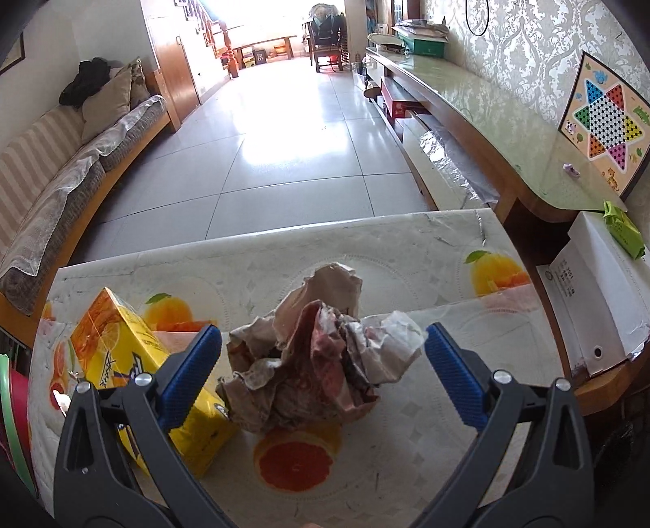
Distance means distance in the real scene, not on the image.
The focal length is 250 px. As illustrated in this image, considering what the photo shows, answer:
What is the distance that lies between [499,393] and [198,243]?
0.704ft

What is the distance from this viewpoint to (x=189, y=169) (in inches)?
45.08

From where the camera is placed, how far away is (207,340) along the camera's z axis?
92 mm

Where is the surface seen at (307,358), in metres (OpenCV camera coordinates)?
(-0.006, 0.039, 0.087)

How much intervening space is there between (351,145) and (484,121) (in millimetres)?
769

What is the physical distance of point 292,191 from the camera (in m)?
0.917

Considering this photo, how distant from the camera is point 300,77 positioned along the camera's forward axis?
83.59 inches

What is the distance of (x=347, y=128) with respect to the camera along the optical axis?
4.023ft

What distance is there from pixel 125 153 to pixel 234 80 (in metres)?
2.330

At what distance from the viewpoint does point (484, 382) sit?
61mm

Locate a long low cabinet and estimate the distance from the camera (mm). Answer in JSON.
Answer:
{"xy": [467, 106], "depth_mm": 453}

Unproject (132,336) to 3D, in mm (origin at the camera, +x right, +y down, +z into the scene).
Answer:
(-106, 46, 104)

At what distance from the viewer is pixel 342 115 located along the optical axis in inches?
52.97

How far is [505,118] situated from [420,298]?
1.962 ft

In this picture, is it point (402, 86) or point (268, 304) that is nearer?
point (268, 304)

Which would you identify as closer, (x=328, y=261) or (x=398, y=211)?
(x=328, y=261)

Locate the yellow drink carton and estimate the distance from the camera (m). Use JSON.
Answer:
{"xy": [134, 366], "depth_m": 0.093}

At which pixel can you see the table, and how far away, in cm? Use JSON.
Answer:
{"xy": [406, 252], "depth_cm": 16.4}

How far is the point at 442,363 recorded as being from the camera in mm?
85

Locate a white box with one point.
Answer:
(605, 293)

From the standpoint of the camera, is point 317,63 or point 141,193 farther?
point 317,63
